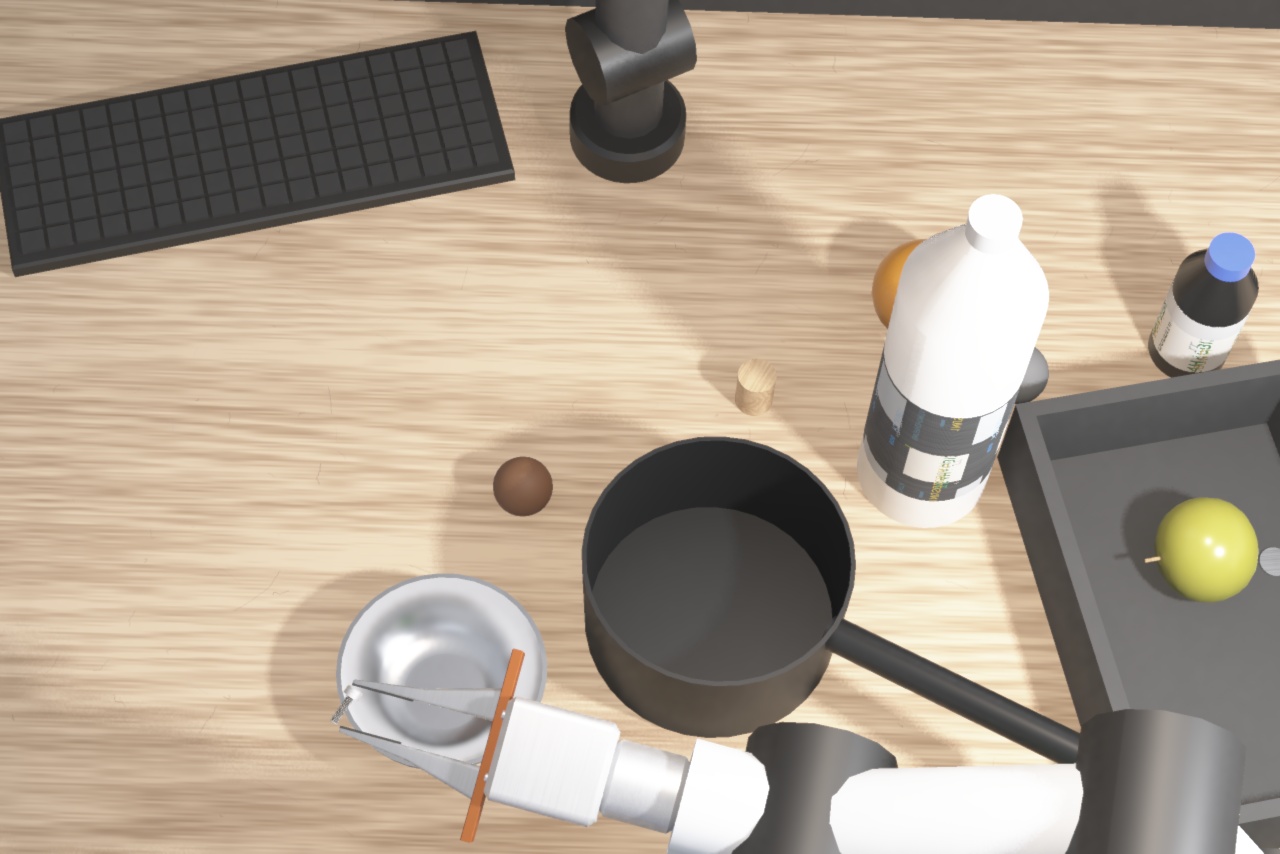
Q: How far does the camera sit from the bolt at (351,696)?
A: 1.26 m.
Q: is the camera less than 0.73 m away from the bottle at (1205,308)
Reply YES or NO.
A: NO.
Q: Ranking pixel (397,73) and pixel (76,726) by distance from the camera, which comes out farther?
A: Pixel (397,73).
